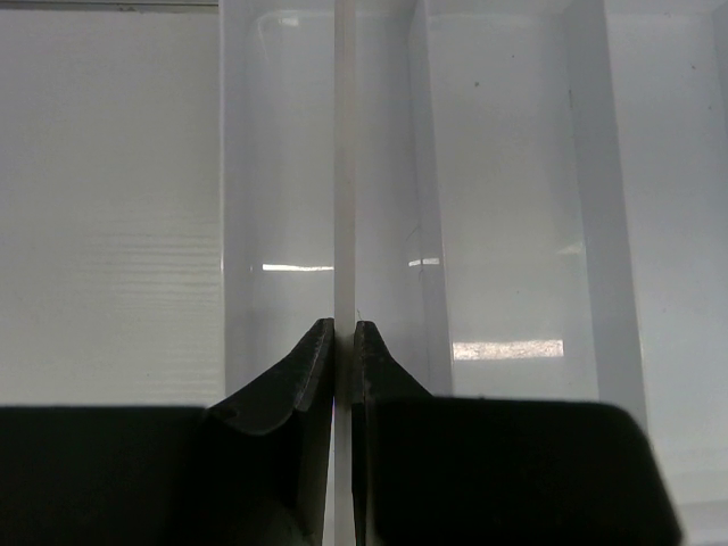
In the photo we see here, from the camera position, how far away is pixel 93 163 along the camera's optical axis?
0.204 m

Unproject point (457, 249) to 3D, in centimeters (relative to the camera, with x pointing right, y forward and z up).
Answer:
(4.5, 20.5, 1.4)

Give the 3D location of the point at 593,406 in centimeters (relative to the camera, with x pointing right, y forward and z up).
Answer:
(1.8, 3.4, -1.0)

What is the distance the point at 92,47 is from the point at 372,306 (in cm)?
18.1

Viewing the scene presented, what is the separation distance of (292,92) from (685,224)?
0.197 metres

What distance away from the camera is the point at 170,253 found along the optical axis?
0.202m

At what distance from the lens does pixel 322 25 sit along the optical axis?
0.684 ft

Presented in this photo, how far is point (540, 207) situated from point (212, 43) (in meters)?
0.175

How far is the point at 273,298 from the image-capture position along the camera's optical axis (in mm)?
199

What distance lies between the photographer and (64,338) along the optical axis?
197mm

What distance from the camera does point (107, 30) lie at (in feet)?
0.690

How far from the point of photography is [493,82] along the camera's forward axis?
0.211 meters

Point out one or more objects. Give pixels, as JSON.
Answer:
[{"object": "thin white stick", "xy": [345, 171]}]

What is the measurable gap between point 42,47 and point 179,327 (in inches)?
5.84

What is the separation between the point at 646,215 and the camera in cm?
21.1
